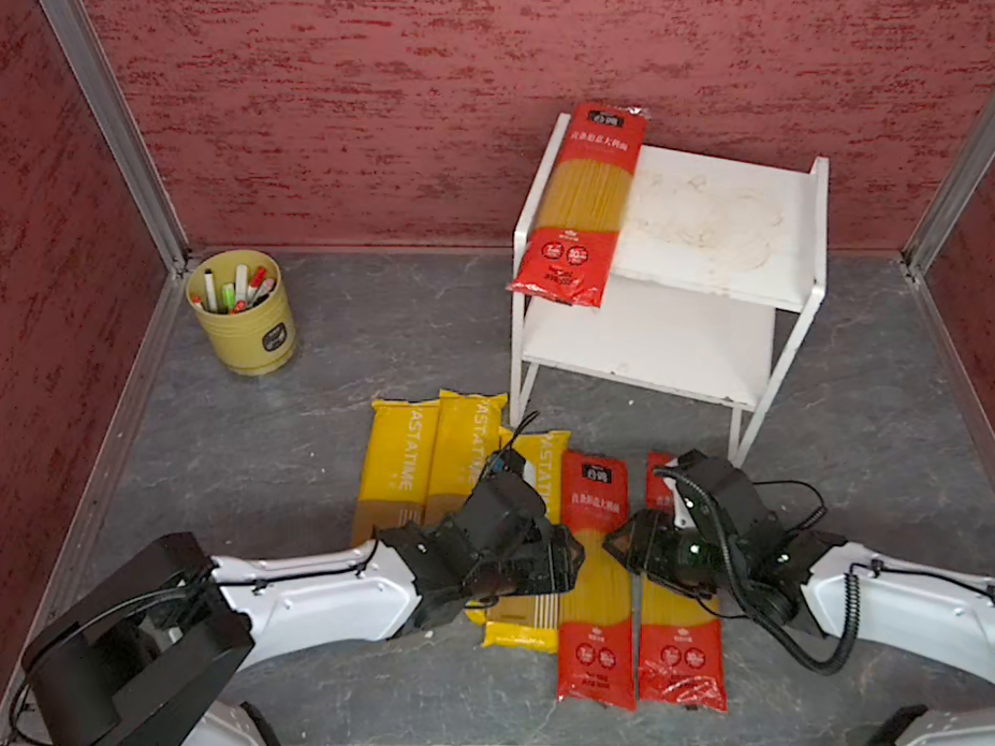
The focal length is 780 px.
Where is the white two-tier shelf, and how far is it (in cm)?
(718, 278), 75.8 cm
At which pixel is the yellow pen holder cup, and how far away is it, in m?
(238, 296), 1.030 m
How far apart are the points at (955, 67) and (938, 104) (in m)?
0.06
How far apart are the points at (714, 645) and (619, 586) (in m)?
0.12
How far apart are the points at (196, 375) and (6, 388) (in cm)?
25.6
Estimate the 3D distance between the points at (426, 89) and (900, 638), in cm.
82.2
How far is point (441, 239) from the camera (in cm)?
125.8
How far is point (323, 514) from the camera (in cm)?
95.4
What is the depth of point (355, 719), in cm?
81.0
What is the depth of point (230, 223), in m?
1.23
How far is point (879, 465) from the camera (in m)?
1.01
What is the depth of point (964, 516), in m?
0.96
